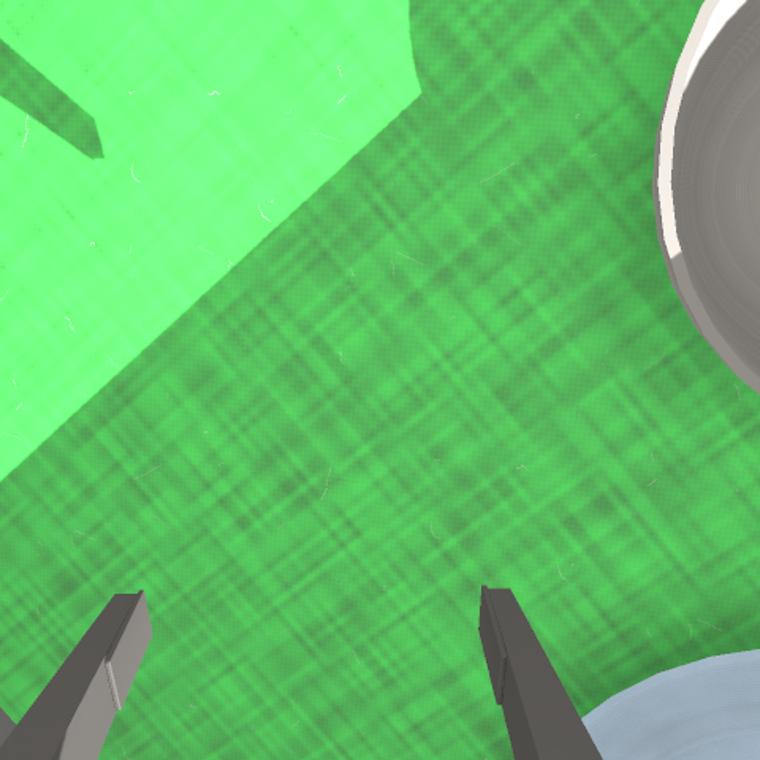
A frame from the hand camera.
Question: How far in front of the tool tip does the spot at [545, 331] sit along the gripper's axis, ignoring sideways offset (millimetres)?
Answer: 115 millimetres

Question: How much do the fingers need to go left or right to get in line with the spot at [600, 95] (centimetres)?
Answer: Right by 8.9 centimetres

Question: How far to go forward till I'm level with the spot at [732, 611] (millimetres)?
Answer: 84 millimetres

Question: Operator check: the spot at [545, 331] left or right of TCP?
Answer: Right

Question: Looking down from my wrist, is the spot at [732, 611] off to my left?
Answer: No

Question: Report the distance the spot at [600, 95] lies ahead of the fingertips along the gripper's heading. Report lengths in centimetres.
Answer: 13.0 centimetres

